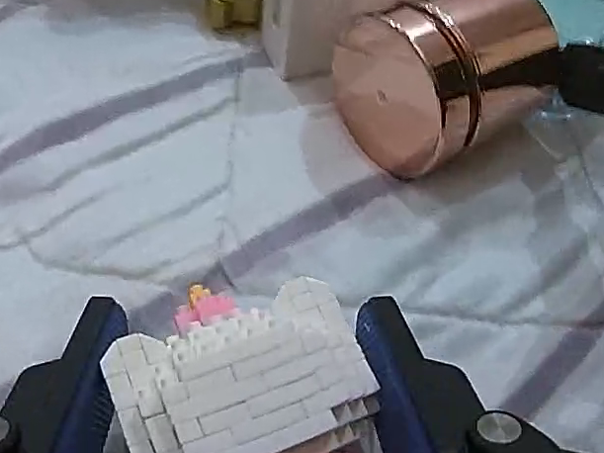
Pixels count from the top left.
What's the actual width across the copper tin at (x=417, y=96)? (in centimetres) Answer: I'd estimate 3.9 centimetres.
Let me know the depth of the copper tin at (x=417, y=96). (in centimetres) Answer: Close to 14.3 centimetres.
